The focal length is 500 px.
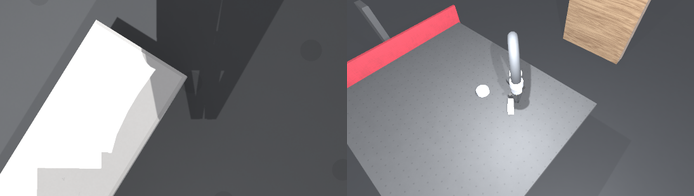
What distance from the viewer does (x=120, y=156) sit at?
165 mm

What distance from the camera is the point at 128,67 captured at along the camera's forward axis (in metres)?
0.164

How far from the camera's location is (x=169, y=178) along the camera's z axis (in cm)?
20.2

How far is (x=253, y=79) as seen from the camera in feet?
0.654

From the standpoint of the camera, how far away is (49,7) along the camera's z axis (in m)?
0.201

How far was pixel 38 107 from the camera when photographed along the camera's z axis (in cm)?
20.3

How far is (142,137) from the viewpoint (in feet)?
0.540

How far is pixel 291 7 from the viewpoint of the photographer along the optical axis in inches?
7.79
